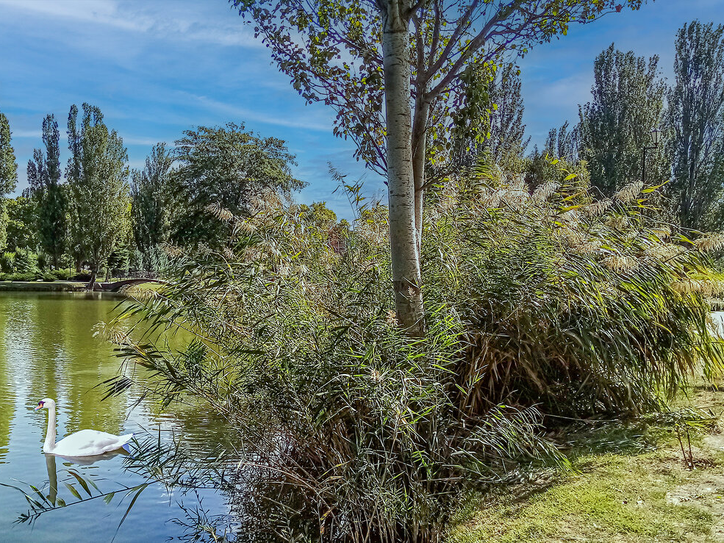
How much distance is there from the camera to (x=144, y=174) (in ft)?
145

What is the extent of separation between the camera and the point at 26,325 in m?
17.4

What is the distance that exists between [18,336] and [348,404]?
586 inches

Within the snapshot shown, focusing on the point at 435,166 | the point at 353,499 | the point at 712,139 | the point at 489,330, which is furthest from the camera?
the point at 712,139

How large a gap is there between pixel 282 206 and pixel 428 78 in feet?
6.12

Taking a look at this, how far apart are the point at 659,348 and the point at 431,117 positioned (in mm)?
3330

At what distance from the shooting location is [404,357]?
3.75 m

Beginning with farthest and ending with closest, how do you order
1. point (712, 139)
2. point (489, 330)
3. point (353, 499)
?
1. point (712, 139)
2. point (489, 330)
3. point (353, 499)

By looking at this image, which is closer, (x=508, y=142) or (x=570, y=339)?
(x=570, y=339)

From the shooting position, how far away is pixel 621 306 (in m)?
4.88

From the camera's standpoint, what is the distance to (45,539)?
4247 millimetres

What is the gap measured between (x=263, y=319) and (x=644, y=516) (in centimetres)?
262

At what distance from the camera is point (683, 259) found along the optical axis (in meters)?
5.53

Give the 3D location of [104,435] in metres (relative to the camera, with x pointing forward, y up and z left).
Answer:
(6.33, -1.92, 3.02)

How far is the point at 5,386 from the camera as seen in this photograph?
30.4 ft

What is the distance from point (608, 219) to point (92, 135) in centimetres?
4008

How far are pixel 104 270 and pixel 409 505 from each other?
4891 centimetres

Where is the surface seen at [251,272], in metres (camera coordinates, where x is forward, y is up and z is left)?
(4.12, -0.01, 0.83)

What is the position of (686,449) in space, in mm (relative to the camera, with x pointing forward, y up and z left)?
(4172, -1295, -2353)

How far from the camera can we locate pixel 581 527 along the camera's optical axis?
10.7 ft

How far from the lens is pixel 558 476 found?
3927mm

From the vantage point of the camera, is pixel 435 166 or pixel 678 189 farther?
pixel 678 189
